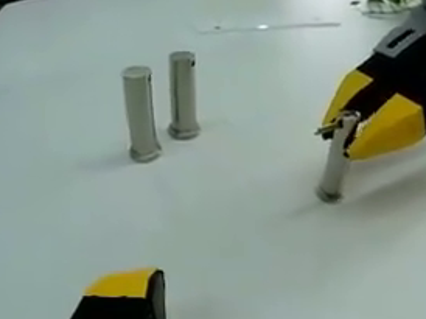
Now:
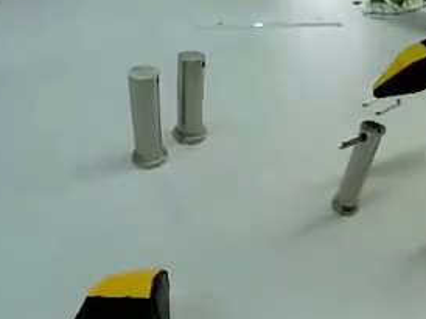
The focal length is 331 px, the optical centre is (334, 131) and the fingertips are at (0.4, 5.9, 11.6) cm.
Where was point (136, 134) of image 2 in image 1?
[131, 131]
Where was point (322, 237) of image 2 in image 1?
[313, 228]
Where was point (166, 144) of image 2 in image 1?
[160, 140]
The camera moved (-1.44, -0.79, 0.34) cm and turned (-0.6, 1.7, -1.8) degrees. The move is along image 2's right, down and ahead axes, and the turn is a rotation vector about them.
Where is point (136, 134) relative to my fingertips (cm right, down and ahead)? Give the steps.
Match in image 1: (131, 131)
Lens distortion: too large to triangulate
Depth ≈ 18.4 cm
Right of the camera ≈ -12.7 cm
Down from the camera ≈ 0.2 cm
Offset = (right, down, depth) − fingertips = (-12.7, 0.2, 18.4) − (0.4, 5.9, 11.6) = (-13.1, -5.7, 6.8) cm
Between the fingers? no
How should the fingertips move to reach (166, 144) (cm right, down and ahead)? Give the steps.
Match in image 1: (160, 140)
Lens distortion: too large to triangulate
Depth ≈ 21.9 cm
Right of the camera ≈ -12.3 cm
Down from the camera ≈ 1.0 cm
Offset = (right, down, depth) − fingertips = (-12.3, 1.0, 21.9) − (0.4, 5.9, 11.6) = (-12.7, -4.9, 10.3) cm
Between the fingers? no
